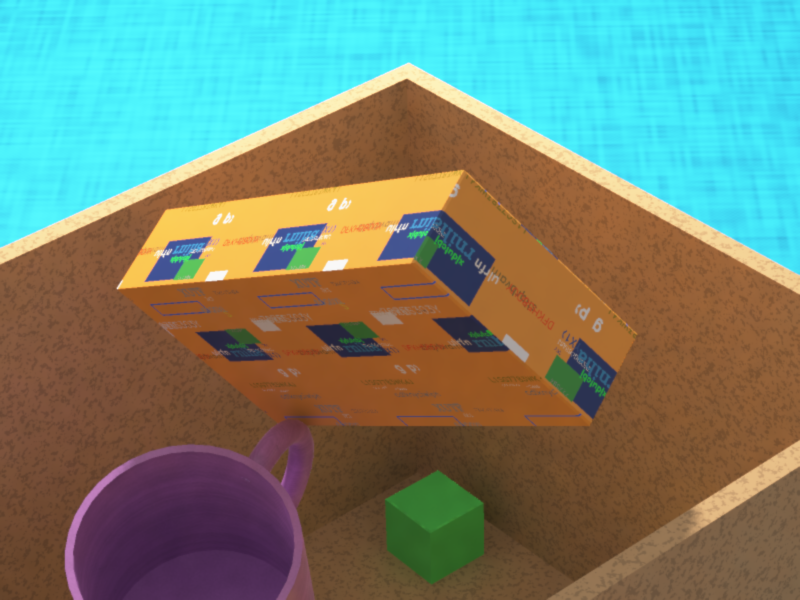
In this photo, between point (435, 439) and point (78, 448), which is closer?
point (78, 448)

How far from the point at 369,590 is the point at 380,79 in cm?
23.3

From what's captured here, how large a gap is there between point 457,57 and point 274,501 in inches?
25.24

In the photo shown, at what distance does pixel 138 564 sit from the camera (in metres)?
0.980

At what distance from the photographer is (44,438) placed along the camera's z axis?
3.313 feet

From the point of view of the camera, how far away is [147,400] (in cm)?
104.1

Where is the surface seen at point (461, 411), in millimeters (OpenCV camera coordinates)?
(22, 39, 875)

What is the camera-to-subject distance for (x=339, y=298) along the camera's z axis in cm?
84.2

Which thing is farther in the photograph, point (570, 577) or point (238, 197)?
point (570, 577)

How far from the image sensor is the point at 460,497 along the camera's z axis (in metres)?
1.122

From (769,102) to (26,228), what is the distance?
1.456ft

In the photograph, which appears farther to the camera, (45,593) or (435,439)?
(435,439)

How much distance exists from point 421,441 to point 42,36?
509 mm

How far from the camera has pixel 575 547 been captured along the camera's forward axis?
1.108 m

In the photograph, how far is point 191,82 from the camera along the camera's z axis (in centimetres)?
150.7

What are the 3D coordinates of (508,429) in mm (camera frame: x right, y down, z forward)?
(49, 58, 1112)

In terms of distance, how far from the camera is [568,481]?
3.580 ft
